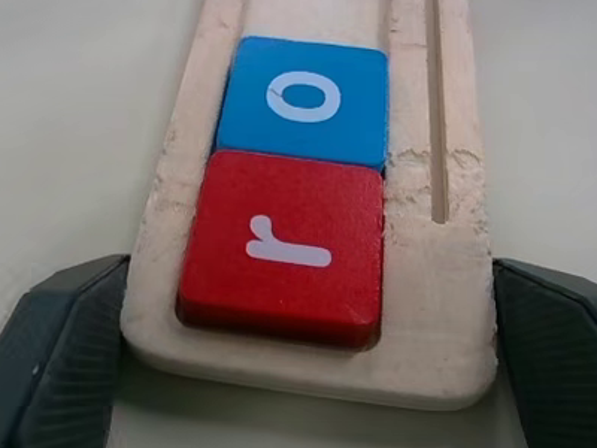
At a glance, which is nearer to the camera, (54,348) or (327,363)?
(54,348)

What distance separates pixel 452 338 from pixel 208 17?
90 millimetres

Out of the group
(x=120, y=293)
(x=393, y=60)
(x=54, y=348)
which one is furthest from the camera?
(x=393, y=60)

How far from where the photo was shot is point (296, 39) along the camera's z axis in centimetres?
13.0

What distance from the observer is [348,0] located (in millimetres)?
136

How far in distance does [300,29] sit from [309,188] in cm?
4.7

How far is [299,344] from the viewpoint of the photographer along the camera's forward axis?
3.62 inches

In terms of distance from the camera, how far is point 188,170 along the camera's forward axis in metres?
0.11

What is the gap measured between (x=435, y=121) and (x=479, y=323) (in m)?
0.04

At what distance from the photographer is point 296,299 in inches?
3.55

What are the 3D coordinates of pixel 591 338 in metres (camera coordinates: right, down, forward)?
(0.036, 0.014, 0.073)

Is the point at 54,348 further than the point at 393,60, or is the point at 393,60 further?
the point at 393,60

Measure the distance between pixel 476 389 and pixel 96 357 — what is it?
5.6 cm

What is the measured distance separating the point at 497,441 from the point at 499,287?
2.4 centimetres

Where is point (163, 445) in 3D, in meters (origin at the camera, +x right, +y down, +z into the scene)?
(-0.020, 0.033, 0.086)

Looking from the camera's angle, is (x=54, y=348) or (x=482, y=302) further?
(x=482, y=302)

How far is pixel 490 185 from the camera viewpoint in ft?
0.39

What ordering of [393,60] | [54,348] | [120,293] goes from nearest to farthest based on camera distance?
[54,348] < [120,293] < [393,60]

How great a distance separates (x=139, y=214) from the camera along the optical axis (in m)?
0.11

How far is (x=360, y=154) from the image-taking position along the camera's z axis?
0.10 meters

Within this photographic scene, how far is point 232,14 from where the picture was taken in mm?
135

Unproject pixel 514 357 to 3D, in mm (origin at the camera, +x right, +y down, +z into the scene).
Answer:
(33, 21, 92)

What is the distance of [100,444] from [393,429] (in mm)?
43
